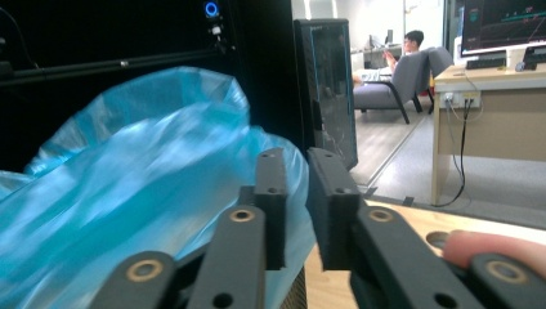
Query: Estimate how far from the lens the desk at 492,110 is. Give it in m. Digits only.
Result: 1.308
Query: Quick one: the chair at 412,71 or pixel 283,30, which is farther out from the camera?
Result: chair at 412,71
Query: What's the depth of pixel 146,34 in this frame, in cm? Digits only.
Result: 123.0
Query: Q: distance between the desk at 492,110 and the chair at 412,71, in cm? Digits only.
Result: 219.1
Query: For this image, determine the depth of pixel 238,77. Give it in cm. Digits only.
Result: 158.1
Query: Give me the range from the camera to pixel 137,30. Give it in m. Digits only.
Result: 1.201
